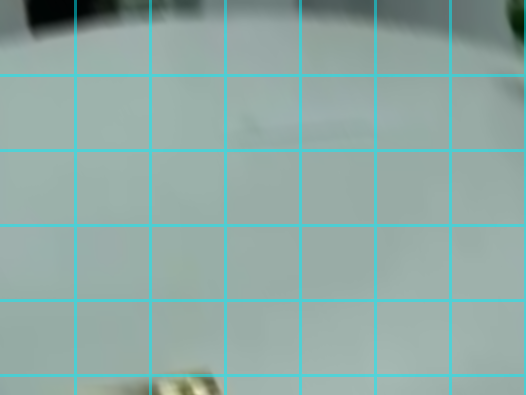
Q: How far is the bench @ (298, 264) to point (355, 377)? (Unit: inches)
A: 3.5 inches
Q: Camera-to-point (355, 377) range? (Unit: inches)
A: 8.5 inches
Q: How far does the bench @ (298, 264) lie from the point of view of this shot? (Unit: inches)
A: 11.1 inches
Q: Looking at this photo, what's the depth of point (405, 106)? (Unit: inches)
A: 22.7 inches
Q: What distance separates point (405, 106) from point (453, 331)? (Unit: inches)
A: 15.5 inches
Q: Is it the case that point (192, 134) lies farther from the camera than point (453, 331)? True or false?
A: true
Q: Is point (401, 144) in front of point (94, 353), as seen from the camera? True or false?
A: false
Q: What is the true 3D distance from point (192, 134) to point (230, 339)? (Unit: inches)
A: 9.4 inches
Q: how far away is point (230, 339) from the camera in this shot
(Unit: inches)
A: 8.8 inches
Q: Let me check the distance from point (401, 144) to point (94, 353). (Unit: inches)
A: 15.2 inches
